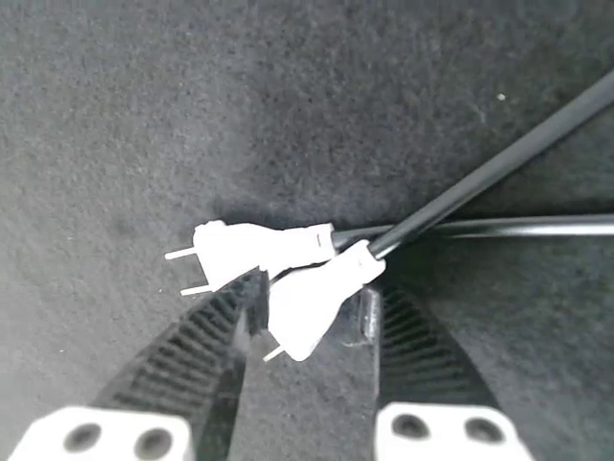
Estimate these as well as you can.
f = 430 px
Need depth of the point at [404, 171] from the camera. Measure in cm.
10.6 cm
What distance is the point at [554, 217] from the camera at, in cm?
9.4 cm
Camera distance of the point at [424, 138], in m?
0.102 m
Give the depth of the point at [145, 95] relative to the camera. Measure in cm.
13.1 cm
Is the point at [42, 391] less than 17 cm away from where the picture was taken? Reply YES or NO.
NO
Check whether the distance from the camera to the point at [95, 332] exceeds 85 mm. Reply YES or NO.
YES
